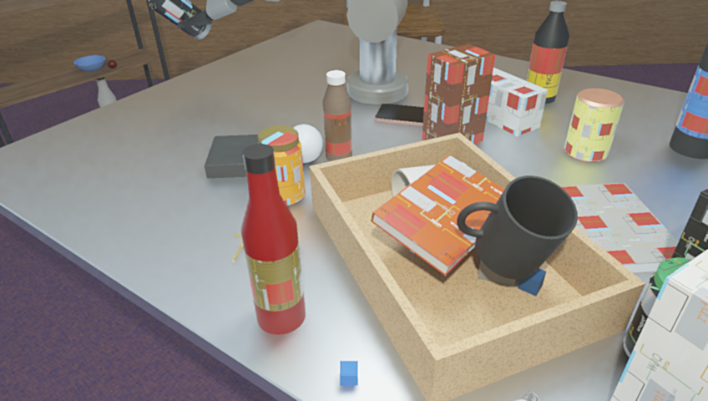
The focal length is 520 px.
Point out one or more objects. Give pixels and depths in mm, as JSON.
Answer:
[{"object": "can", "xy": [594, 124], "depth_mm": 873}, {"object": "bottle", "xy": [549, 51], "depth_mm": 1048}, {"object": "jar", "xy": [286, 160], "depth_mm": 771}, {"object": "block", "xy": [349, 373], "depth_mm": 544}]

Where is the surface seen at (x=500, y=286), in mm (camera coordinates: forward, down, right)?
(666, 111, 188)

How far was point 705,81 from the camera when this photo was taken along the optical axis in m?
0.858

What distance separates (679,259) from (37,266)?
6.076 ft

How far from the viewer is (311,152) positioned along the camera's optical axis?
89.5cm

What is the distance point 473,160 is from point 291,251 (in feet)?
1.249

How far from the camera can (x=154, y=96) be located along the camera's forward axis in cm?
117.8

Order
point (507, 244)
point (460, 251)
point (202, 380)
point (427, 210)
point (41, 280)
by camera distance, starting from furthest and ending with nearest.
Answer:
point (41, 280)
point (202, 380)
point (427, 210)
point (460, 251)
point (507, 244)

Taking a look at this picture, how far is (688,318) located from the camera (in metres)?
0.406

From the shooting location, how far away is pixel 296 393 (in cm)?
54.8

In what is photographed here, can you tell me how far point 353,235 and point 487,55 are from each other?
43.7cm

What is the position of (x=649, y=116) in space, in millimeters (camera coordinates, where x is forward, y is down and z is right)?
(1056, -170, 600)

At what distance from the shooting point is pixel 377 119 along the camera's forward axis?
105.0 cm

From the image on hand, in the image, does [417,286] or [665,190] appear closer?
[417,286]

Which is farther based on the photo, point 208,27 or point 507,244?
point 208,27

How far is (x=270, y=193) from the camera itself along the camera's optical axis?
517 mm

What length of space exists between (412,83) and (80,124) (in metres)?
0.723

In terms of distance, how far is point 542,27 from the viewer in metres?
1.046
